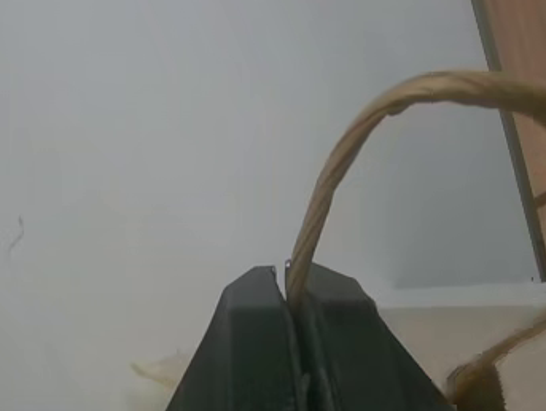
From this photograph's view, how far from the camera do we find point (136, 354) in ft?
2.287

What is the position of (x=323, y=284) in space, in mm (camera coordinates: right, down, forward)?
(7, 10, 82)

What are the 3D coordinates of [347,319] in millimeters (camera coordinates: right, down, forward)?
(9, 14, 75)

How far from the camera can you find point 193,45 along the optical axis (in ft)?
2.706

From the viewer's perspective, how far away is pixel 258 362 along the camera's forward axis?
68 millimetres

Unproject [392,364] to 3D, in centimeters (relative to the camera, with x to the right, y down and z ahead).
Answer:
(1.3, 1.8, 6.9)

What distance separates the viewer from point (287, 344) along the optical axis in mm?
70

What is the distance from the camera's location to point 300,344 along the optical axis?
72 millimetres

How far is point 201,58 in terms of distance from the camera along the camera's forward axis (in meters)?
0.828

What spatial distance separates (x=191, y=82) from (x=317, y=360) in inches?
30.48

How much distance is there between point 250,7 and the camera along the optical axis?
0.886 metres

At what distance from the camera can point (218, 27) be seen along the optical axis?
2.791 feet

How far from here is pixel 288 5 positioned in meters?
0.930
